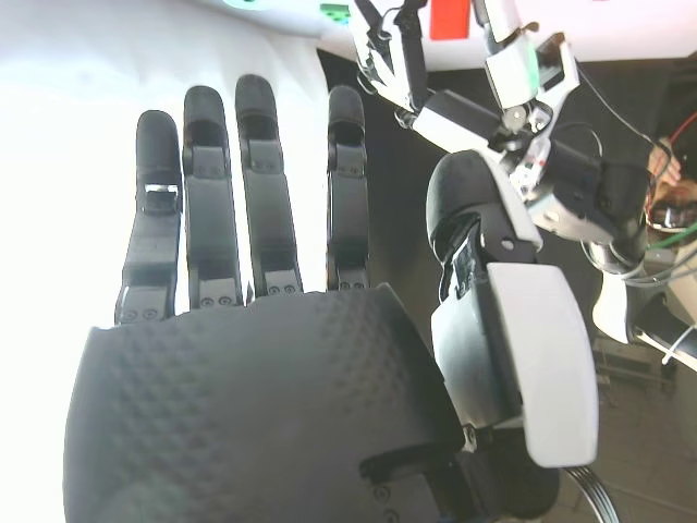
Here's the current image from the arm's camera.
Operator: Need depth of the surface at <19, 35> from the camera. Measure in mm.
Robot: 280
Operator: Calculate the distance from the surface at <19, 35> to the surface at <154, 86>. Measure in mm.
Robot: 117
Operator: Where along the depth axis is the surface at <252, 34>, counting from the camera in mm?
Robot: 465
